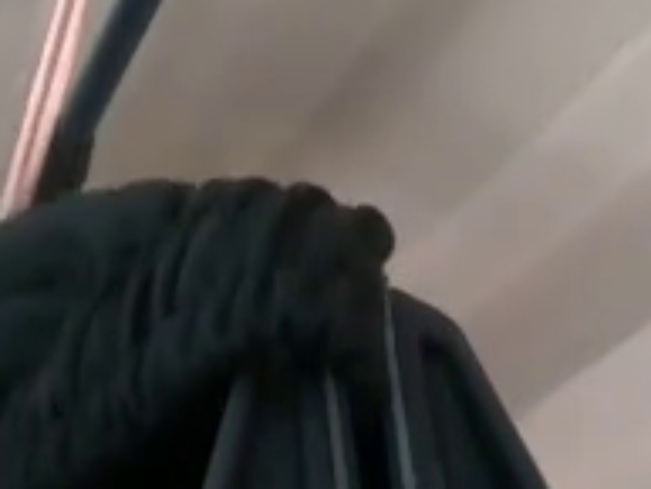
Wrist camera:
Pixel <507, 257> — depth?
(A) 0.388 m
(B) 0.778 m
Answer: (B)
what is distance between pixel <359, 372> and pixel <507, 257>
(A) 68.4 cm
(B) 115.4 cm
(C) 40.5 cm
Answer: (A)
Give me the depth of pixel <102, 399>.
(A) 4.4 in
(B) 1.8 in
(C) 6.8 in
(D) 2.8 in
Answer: (A)
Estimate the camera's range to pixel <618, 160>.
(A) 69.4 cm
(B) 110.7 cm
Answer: (A)
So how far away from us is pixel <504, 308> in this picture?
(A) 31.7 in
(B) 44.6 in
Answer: (A)
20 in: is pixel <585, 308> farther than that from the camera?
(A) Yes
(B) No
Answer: (A)
